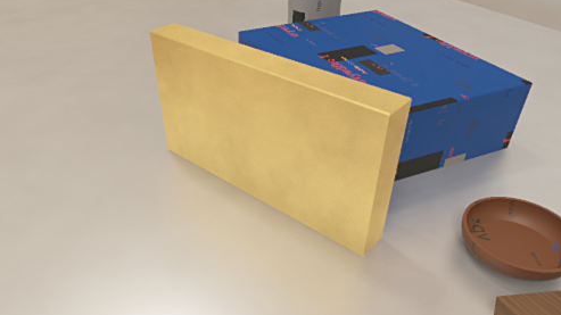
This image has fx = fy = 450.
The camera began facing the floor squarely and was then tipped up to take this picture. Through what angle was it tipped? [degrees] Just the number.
56
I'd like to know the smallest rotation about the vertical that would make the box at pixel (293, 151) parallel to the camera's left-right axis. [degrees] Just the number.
39
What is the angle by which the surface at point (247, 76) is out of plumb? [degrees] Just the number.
0
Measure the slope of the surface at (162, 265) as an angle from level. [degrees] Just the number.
0
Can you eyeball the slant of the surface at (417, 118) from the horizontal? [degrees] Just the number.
90
